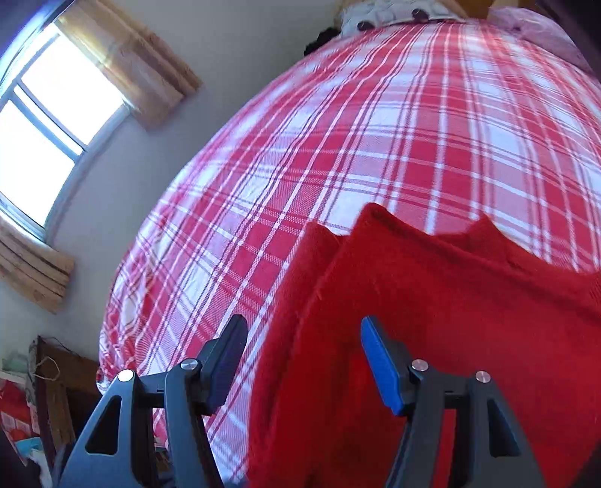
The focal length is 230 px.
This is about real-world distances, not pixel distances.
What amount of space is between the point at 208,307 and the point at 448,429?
27.1cm

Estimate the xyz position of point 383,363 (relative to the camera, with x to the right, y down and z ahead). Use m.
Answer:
(0.032, 0.042, 0.082)

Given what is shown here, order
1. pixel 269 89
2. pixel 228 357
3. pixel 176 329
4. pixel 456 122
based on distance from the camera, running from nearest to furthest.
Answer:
pixel 228 357 < pixel 456 122 < pixel 176 329 < pixel 269 89

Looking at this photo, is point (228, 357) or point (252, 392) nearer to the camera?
point (228, 357)

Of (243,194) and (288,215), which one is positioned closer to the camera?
(288,215)

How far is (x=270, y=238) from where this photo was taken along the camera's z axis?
0.262m

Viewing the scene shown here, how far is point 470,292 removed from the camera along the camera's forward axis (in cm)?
13.9

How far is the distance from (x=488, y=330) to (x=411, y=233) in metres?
0.099

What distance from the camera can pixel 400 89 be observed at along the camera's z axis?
283 mm

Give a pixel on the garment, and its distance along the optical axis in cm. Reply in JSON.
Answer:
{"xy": [450, 319], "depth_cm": 13.7}

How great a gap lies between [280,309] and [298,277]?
32mm

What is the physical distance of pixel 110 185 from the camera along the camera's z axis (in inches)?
35.27

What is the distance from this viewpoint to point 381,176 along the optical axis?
0.227 m

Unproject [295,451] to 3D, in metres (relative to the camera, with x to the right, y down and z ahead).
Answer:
(-0.005, 0.150, 0.133)

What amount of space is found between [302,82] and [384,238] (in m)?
0.535

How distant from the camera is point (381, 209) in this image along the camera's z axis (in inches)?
7.40

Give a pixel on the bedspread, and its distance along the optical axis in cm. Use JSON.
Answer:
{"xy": [338, 131], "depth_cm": 29.5}

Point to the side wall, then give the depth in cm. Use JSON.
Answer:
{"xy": [125, 172], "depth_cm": 93.5}

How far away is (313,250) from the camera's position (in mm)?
211

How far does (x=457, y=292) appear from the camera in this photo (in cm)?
14.3
